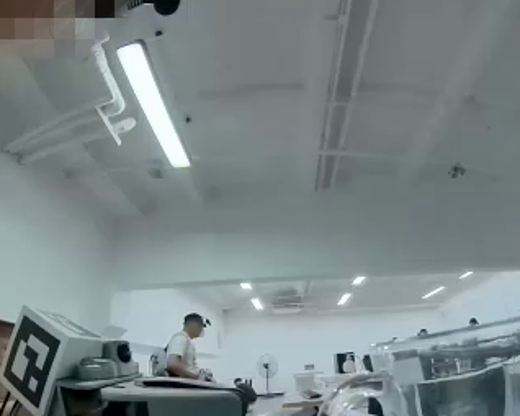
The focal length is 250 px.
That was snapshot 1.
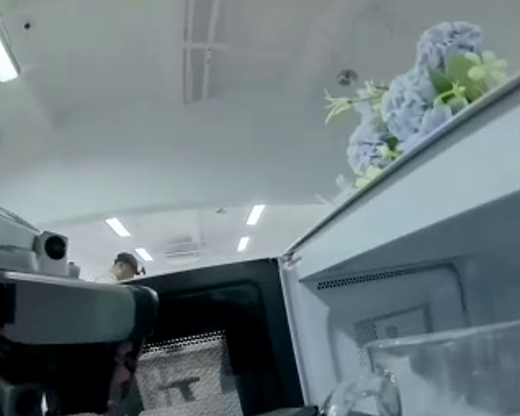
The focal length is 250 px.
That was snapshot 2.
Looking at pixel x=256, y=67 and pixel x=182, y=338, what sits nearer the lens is pixel x=182, y=338.
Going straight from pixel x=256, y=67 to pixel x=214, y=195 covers 1.48 m.
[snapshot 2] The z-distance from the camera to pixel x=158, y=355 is 0.20 m.
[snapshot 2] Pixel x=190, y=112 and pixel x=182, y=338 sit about 3.08 m from each other.
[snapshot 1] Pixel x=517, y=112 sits 2.03 m from the camera.
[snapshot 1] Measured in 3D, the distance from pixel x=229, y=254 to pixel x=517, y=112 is 4.00 m.
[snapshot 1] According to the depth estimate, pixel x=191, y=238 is 3.37 m from the camera.
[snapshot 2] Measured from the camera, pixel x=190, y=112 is 2.95 m away.
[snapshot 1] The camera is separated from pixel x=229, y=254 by 3.18 m.
